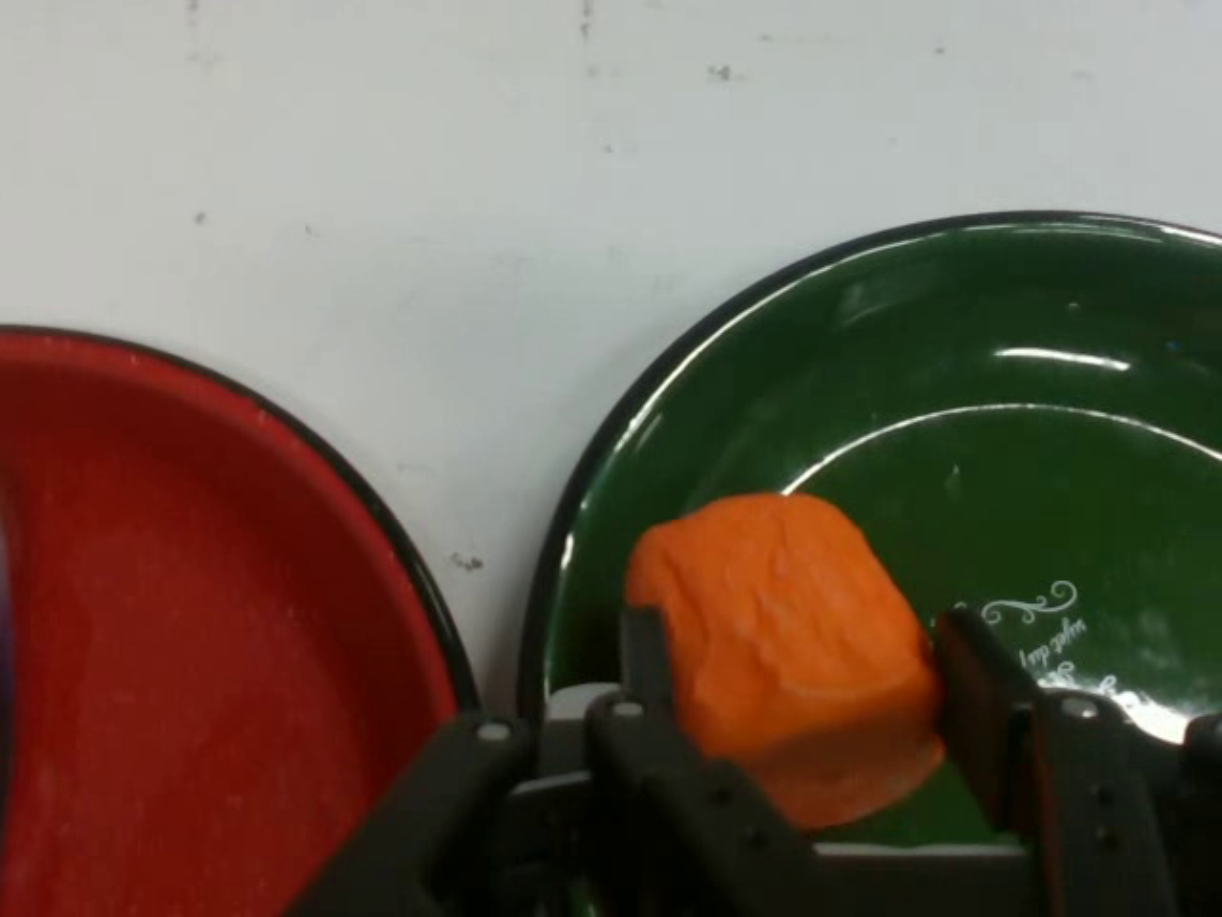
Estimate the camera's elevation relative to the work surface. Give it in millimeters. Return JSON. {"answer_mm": 245}
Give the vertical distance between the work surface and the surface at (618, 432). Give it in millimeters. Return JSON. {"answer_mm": 33}
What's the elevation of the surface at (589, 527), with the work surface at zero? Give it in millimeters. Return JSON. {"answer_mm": 32}
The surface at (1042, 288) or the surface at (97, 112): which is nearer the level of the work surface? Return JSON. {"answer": "surface at (97, 112)"}
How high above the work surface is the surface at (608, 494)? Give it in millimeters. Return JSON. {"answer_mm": 31}
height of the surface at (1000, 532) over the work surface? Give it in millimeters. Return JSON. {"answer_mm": 0}
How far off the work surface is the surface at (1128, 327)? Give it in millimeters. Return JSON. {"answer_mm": 16}
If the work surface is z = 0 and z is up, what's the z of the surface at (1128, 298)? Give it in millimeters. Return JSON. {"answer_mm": 21}
